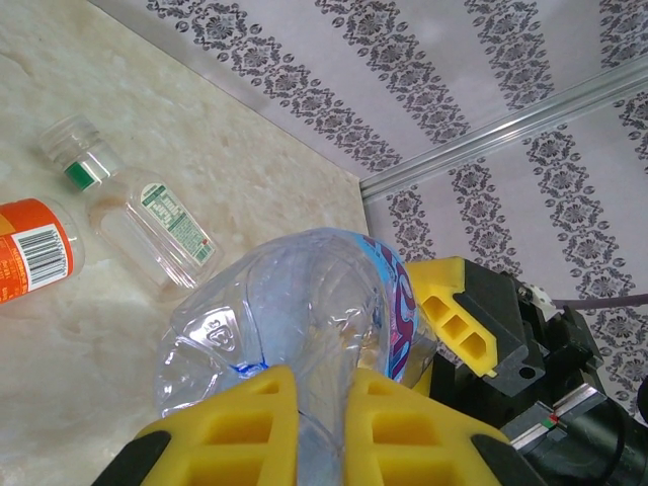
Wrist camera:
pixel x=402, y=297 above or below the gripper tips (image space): above
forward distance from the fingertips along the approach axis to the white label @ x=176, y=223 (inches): 9
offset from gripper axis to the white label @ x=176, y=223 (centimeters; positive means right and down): [-12, 5]
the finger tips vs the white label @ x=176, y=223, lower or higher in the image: lower
